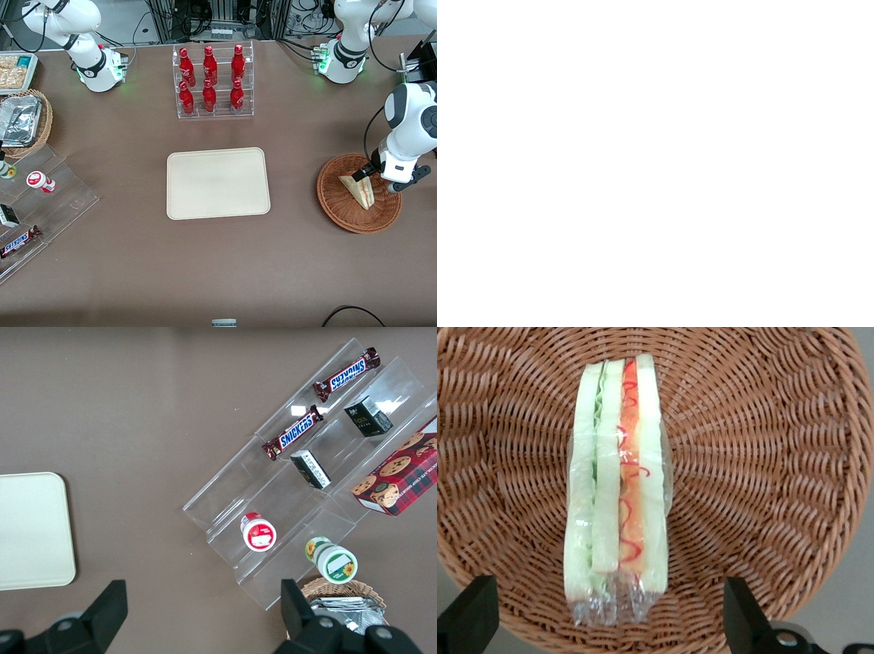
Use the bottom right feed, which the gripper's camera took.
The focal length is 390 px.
Input: Determine the displacement, expressed in the gripper frame, that brings the fingertips to the reddish-brown wicker basket at pixel (769, 385). (Unit: centimetres) A rough figure will do. Reply in plain English.
Output: Using the gripper's own axes, the move from the fingertips to the reddish-brown wicker basket at pixel (769, 385) is 10 centimetres to the right, 9 centimetres up and 12 centimetres forward.
